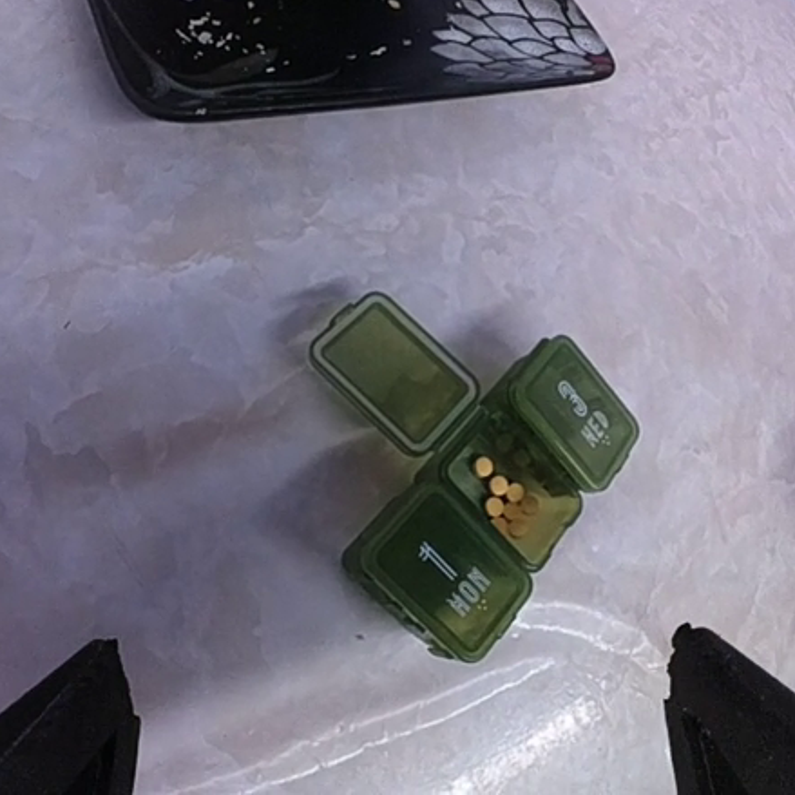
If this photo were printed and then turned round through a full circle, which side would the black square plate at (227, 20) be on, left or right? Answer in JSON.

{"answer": "left"}

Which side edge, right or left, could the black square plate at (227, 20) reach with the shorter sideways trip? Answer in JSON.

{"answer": "left"}

